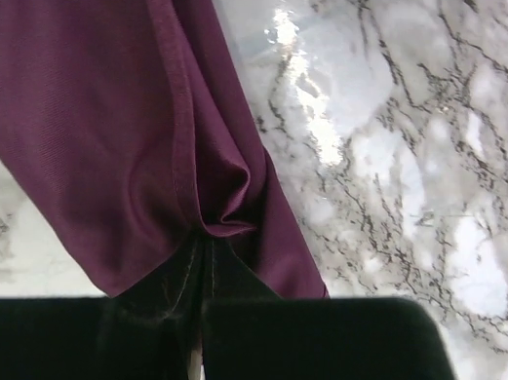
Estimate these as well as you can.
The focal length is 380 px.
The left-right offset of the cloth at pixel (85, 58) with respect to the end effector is 37 millimeters left.
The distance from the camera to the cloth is 119 millimeters.
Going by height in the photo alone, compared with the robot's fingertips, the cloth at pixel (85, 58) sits higher.
